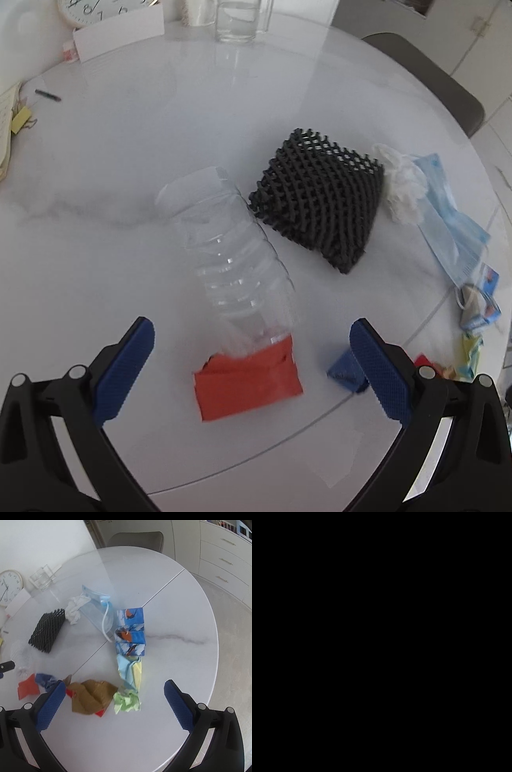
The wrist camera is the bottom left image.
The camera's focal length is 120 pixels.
Question: Can you estimate how far the green paper ball at pixel (x=127, y=702) is from point (x=120, y=547)? No need to be exact. Write numbers in words.
Answer: thirty inches

Question: Can you tell how far point (x=70, y=665) is from the camera? No need to be exact. Write numbers in words.
Answer: nine inches

Question: Quick one: depth of point (x=115, y=720)? No need to be exact. Write numbers in words.
Answer: seven inches

Question: What is the distance between the camera and point (x=57, y=612)? No need to be exact. Write numbers in words.
Answer: eleven inches

Question: does point (x=83, y=597) sit closer to the lens than the green paper ball at pixel (x=127, y=702) does
True or false?
Answer: false

Question: How far does the camera sit from point (x=120, y=547)? No need to be exact. Write numbers in words.
Answer: twenty-one inches

